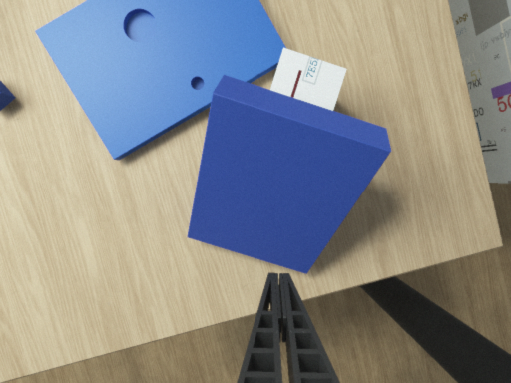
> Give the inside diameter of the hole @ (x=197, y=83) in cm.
1.2 centimeters
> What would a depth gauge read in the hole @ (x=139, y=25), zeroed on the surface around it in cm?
0.7 centimeters
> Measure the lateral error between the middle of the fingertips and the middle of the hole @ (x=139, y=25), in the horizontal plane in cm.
21.2 centimeters
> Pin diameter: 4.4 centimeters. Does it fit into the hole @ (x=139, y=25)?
no
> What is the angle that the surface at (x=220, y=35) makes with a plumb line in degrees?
90 deg
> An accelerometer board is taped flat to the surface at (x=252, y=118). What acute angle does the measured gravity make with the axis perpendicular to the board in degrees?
41 deg
